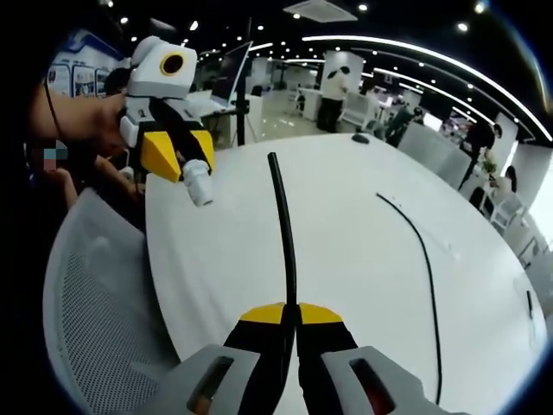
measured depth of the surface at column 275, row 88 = 472.6 centimetres.
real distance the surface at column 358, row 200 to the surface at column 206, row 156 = 40.5 centimetres.
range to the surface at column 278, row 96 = 452.3 centimetres.
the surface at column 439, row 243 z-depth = 35.9 centimetres.
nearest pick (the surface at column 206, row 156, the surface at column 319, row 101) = The surface at column 206, row 156.
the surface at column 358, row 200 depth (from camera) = 44.8 centimetres.
